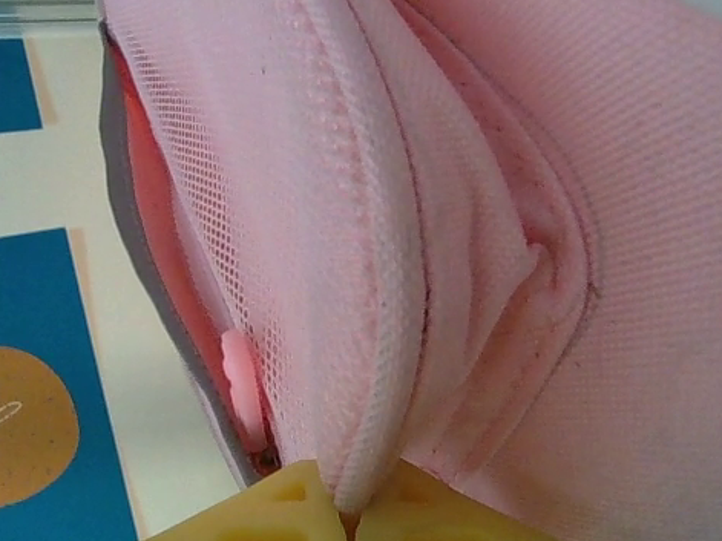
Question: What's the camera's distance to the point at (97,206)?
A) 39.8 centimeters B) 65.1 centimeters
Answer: B)

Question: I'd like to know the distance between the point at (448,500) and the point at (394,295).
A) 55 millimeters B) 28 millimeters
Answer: B)

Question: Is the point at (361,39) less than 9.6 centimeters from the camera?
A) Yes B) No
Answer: A)

